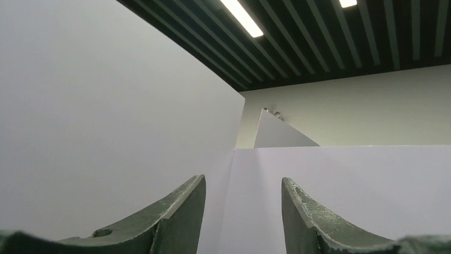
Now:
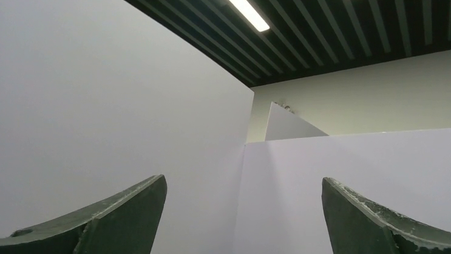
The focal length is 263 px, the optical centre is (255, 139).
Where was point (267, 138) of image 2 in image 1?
[256, 146]
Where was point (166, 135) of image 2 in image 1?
[155, 139]
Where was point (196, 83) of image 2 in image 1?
[188, 88]
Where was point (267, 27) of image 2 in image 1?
[261, 33]
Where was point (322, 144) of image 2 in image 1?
[310, 154]
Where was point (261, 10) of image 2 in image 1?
[255, 16]
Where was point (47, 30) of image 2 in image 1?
[37, 29]
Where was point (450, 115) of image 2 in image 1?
[435, 128]
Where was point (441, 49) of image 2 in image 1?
[428, 65]
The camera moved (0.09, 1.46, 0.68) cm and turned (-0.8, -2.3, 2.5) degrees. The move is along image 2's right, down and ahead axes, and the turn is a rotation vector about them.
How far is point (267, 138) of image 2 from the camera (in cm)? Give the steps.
Match in image 1: (256, 146)
Lens distortion: small
With the camera's turn undone = (256, 146) rotated by (0.8, 2.3, -2.5) degrees = (267, 142)
Shift in y = 142 − 138 = 4 px, too small to triangulate
Depth ≈ 139.9 cm
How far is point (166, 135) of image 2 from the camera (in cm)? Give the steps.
Match in image 1: (155, 139)
Lens distortion: small
With the camera's turn undone = (155, 139) rotated by (0.8, 2.3, -2.5) degrees = (167, 139)
Shift in y = 139 − 135 = 4 px, too small to triangulate
Depth ≈ 90.5 cm
